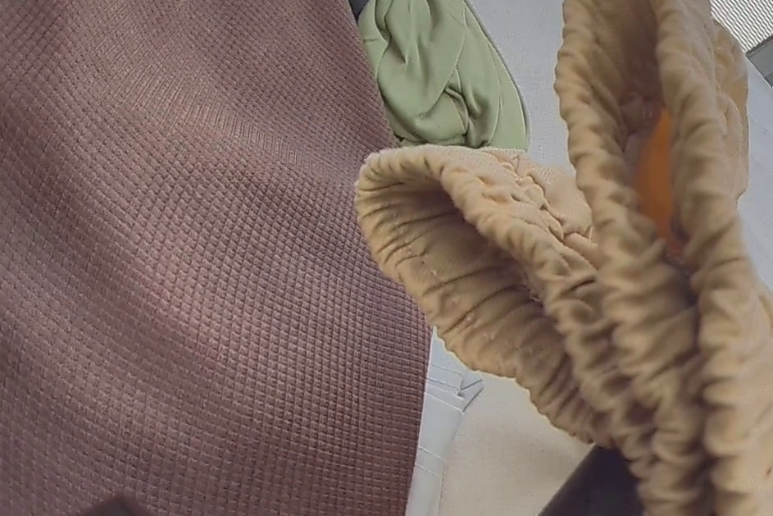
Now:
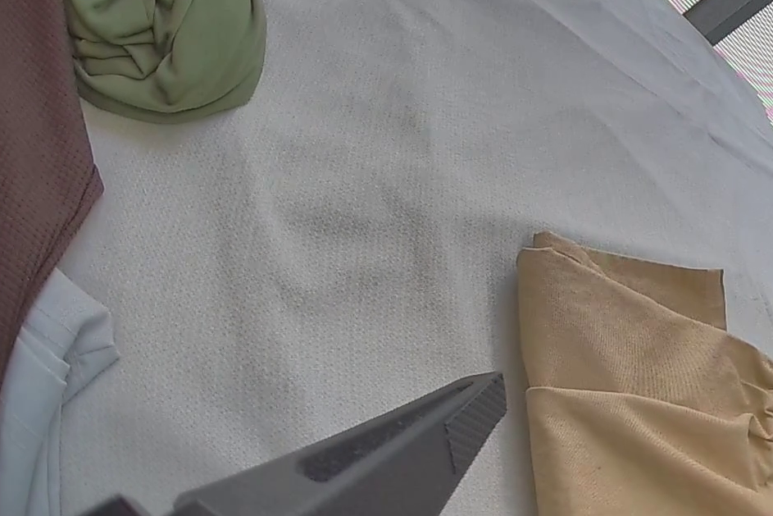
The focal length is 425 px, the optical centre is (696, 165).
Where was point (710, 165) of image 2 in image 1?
out of view
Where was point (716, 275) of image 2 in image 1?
out of view
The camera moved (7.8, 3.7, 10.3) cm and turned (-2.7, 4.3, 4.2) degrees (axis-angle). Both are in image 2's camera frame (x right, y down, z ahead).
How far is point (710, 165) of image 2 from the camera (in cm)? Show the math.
Same point in image 1: out of view, so can't triangulate
Estimated depth: about 63.2 cm
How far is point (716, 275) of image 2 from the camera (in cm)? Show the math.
Same point in image 1: out of view, so can't triangulate
Estimated depth: about 37.2 cm
